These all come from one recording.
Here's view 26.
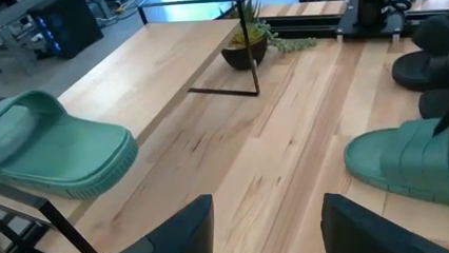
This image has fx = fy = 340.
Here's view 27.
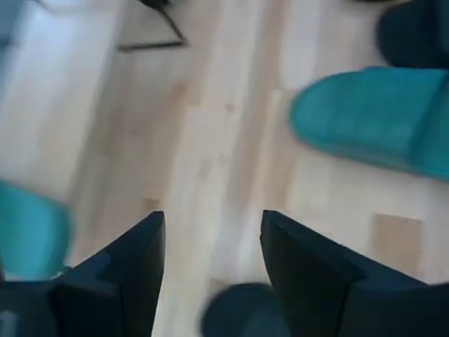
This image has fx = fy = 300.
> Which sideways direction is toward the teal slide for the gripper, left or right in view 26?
left
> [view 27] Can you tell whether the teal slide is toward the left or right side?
right
